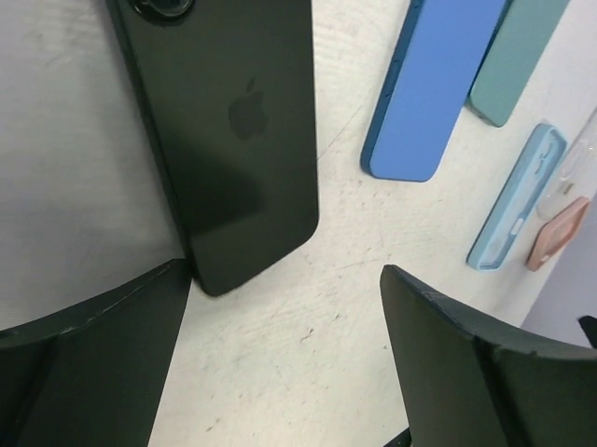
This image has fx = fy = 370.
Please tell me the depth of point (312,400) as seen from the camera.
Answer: approximately 0.291 m
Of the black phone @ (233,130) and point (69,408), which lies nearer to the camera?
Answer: point (69,408)
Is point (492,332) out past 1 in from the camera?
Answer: yes
